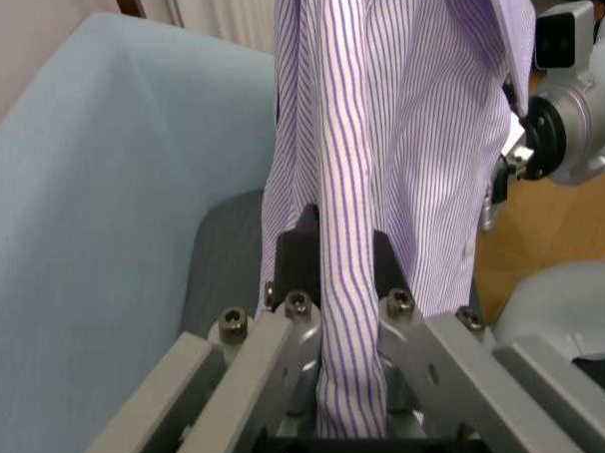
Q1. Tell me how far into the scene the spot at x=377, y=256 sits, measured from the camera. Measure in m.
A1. 0.121 metres or so.

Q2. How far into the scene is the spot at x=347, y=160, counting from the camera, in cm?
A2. Looks like 10.6 centimetres.

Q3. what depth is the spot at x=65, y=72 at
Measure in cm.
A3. Depth: 50.2 centimetres.

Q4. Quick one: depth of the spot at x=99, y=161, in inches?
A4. Around 19.9 inches.

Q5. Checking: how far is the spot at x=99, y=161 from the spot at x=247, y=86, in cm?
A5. Roughly 28.8 centimetres in a straight line.

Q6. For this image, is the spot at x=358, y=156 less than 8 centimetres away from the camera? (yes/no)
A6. No

